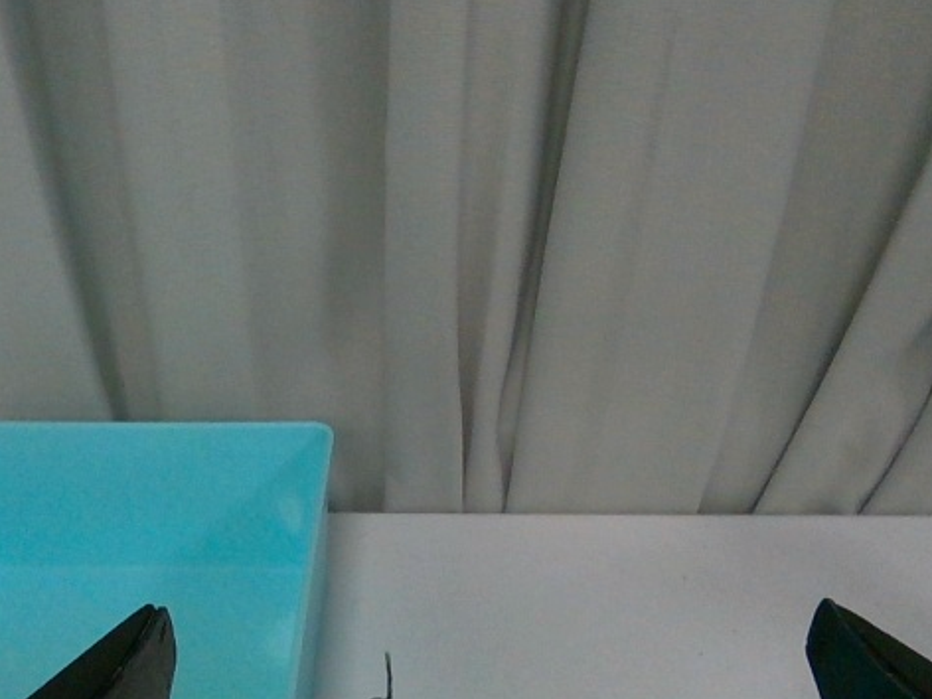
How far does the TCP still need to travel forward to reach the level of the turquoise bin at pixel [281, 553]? Around 0.317 m
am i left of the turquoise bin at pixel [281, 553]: No
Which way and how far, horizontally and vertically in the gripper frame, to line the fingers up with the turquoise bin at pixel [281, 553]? Left 0.088 m / down 0.237 m
